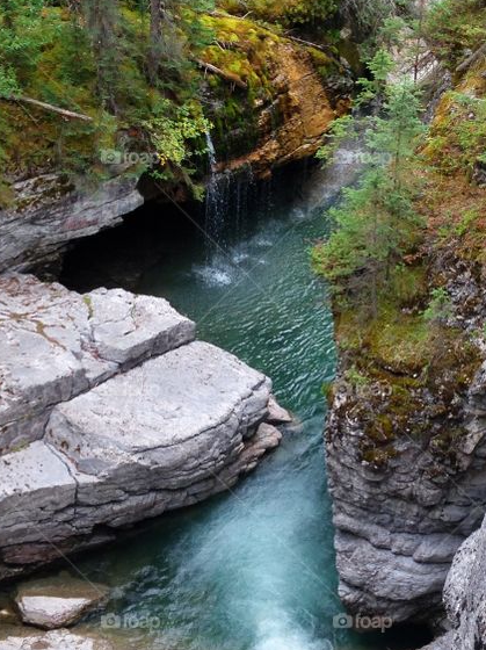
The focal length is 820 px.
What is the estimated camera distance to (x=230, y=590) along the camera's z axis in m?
15.3

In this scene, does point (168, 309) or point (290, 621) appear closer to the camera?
point (290, 621)

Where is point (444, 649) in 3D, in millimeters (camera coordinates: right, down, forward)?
(3206, 5124, 12620)

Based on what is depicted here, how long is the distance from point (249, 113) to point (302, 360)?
7655 mm

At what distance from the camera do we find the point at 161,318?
716 inches

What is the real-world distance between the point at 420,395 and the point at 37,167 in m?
10.7

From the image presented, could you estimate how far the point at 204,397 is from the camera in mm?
16931

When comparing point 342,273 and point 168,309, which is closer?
point 342,273

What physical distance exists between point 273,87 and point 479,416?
1431 cm

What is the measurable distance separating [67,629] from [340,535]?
494 cm

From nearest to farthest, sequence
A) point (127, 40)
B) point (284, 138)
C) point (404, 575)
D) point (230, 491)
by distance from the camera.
1. point (404, 575)
2. point (230, 491)
3. point (127, 40)
4. point (284, 138)

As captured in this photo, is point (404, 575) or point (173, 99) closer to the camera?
point (404, 575)

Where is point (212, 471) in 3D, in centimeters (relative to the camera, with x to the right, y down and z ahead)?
(-56, 297, 1671)

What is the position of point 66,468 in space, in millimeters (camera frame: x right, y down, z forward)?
(-3153, 2618, 15400)

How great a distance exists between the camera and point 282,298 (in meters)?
22.4

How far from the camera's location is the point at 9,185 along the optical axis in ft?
61.8

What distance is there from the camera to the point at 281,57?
24.6 m

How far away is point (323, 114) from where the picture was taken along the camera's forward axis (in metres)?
25.5

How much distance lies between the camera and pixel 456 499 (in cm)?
1356

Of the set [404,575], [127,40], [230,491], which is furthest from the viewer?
[127,40]

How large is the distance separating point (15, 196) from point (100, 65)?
3.76 m

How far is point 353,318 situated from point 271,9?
14.1 meters

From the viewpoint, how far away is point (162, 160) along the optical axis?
21.2 m
